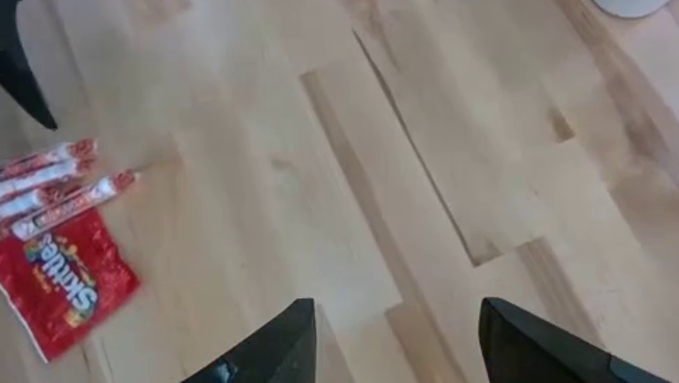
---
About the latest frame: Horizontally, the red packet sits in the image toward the left.
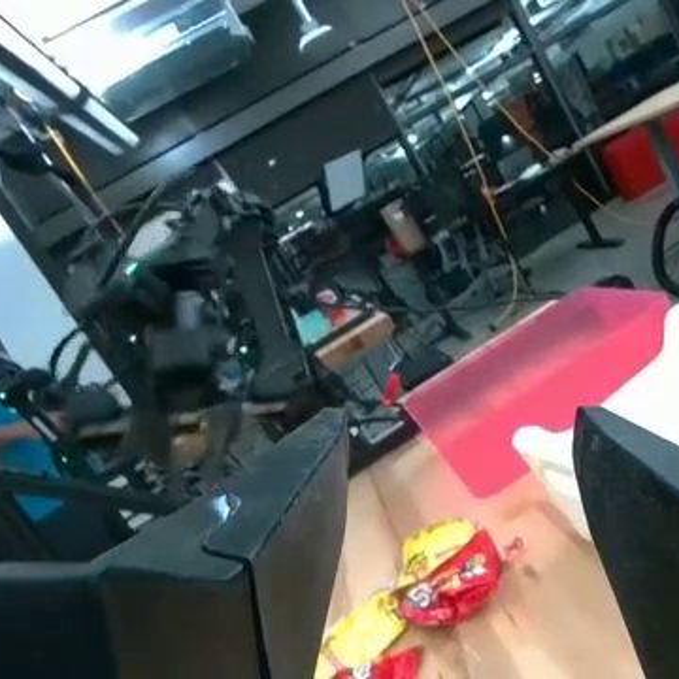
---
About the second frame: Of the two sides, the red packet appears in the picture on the right.
